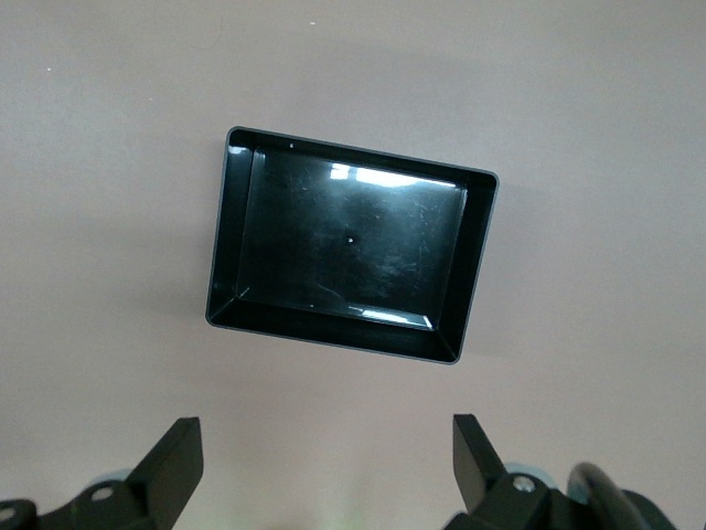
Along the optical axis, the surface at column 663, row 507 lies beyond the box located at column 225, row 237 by 126 millimeters.
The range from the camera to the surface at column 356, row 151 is 510 millimeters.
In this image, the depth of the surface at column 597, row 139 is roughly 586 millimeters.
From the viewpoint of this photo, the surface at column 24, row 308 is 630 millimeters away.
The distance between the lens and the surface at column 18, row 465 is 671 millimeters.
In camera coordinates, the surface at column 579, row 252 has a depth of 612 millimeters.
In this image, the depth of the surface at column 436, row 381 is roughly 648 millimeters.
